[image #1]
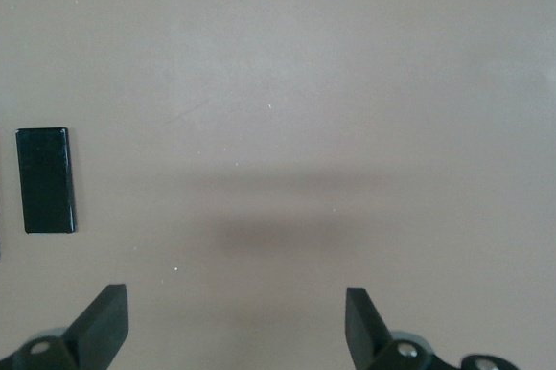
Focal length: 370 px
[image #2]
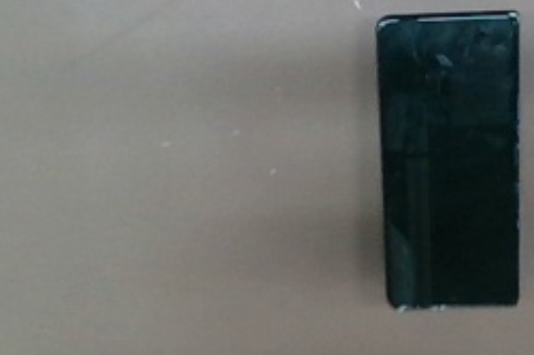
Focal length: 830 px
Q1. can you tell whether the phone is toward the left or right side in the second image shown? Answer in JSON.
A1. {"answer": "right"}

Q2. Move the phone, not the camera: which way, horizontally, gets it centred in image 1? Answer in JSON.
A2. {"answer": "right"}

